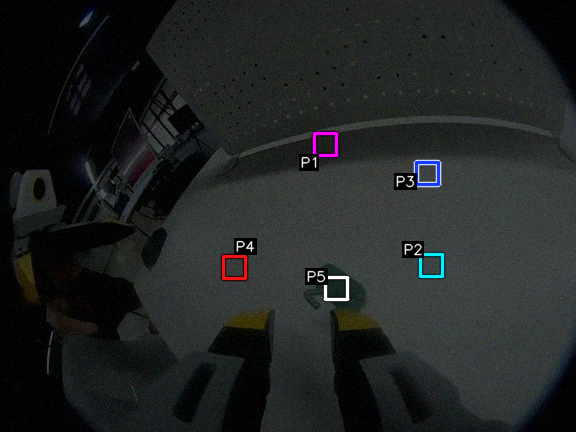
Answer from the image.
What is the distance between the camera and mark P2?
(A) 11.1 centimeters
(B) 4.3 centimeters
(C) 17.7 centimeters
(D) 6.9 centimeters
A
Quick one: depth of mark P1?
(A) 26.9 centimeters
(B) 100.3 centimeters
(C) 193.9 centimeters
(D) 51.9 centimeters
A
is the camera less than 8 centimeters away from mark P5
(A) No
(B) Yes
A
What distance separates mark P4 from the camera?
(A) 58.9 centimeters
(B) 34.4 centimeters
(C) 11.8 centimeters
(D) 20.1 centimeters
D
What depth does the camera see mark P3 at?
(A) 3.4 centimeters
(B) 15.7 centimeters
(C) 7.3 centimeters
B
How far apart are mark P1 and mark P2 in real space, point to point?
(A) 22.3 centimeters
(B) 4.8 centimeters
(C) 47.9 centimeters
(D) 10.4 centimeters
A
